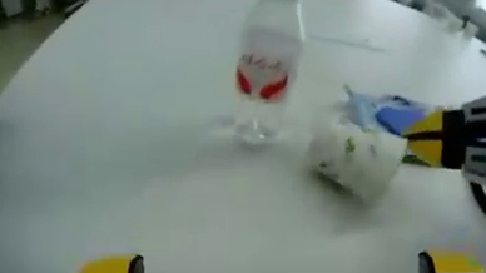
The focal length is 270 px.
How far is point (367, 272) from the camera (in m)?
0.208
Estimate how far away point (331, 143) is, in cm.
24.8
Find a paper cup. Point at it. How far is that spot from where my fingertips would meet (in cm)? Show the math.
Where the fingertips would meet: pixel (266, 247), depth ≈ 12.4 cm
Paper cup: pixel (360, 158), depth ≈ 22.7 cm
Ahead = object depth - fingertip depth = 22.7 - 12.4 = 10.3 cm
Right of the fingertips ≈ 8.0 cm
Down from the fingertips ≈ -3.9 cm
Total distance = √(ahead² + right² + down²) = √(10.3² + 8.0² + (-3.9)²) = 13.6 cm
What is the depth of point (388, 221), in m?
0.248
